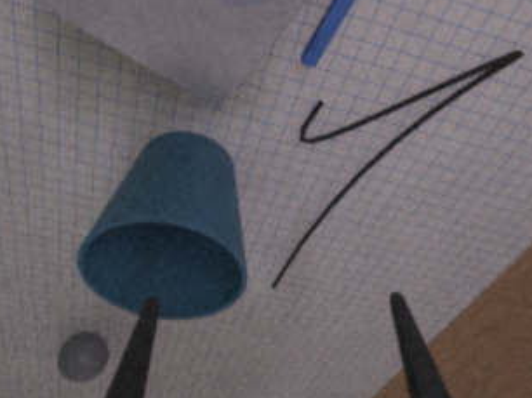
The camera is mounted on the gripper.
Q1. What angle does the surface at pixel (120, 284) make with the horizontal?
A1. 81 deg

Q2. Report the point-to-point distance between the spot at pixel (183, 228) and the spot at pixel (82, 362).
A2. 8.0 inches

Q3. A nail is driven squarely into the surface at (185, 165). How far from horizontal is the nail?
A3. 9 deg

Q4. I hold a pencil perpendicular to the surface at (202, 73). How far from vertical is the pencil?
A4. 0 deg

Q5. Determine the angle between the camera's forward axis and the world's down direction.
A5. 45 deg

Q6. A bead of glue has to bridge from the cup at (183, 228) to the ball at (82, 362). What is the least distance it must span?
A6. 7.4 inches

